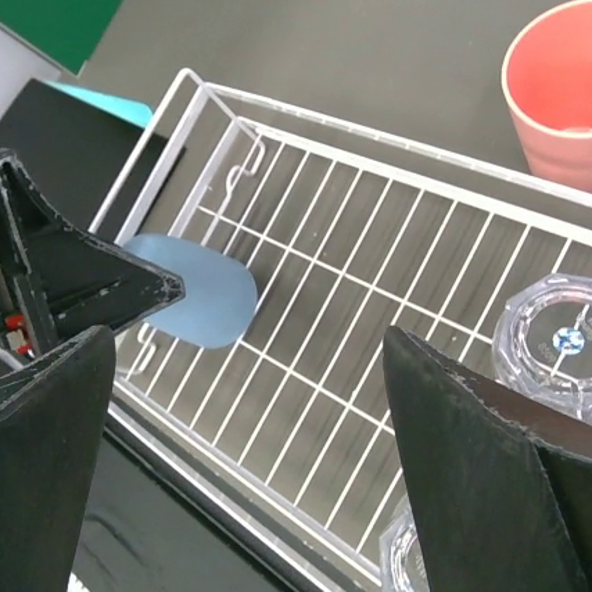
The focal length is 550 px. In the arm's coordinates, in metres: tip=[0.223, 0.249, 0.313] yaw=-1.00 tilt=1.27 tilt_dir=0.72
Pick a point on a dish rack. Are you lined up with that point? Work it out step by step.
Dish rack: pixel (365, 230)
Going straight down, the gripper lands at: (430, 419)
Gap right in the image ≈ -0.036 m
Gap up in the image ≈ 0.155 m
Image right, in the arm's axes = (cos(yaw), sin(yaw)) = (cos(-1.00), sin(-1.00)) = (0.540, -0.841)
Image up, in the arm's axes = (-sin(yaw), cos(yaw)) = (0.841, 0.540)
Move = gap right × image right + gap up × image up = -0.036 × (0.540, -0.841) + 0.155 × (0.841, 0.540) = (0.111, 0.114) m
Goal = tip + move = (0.223, 0.249) + (0.111, 0.114) = (0.334, 0.363) m
Length of the move = √(0.111² + 0.114²) = 0.159 m
Lined up (within 0.02 m)? 0.159 ≥ 0.02, so no
